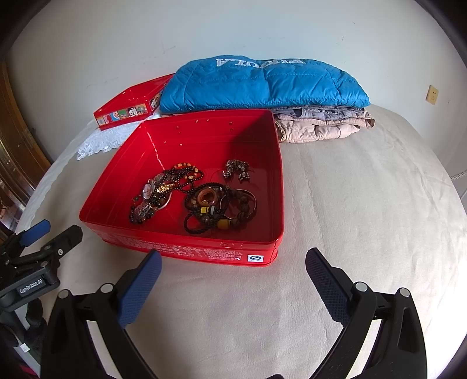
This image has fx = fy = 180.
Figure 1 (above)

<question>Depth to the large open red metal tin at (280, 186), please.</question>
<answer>168 millimetres</answer>
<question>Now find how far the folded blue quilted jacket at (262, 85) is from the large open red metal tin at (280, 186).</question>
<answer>252 millimetres</answer>
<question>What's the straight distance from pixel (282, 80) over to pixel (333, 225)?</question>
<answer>281 millimetres</answer>
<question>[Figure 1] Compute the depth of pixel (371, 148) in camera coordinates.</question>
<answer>294 millimetres</answer>
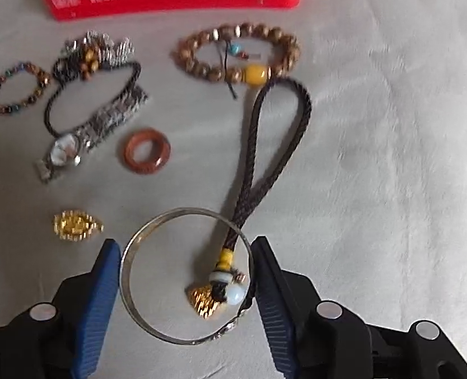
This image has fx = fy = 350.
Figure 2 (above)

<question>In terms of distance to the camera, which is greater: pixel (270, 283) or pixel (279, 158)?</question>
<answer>pixel (279, 158)</answer>
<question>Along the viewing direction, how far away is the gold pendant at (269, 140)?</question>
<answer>203 millimetres</answer>
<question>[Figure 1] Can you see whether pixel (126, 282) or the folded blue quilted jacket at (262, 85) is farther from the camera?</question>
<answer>the folded blue quilted jacket at (262, 85)</answer>
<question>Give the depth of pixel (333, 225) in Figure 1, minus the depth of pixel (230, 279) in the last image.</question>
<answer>39 millimetres</answer>
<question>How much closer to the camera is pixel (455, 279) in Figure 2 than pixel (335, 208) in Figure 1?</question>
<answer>65 millimetres</answer>
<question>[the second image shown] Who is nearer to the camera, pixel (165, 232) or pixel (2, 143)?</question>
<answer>pixel (165, 232)</answer>
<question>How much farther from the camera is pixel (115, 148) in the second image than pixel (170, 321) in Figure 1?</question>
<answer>59 millimetres</answer>
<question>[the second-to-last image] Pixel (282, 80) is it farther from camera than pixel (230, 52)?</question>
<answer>no</answer>
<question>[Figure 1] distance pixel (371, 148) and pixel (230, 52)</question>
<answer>508 millimetres</answer>
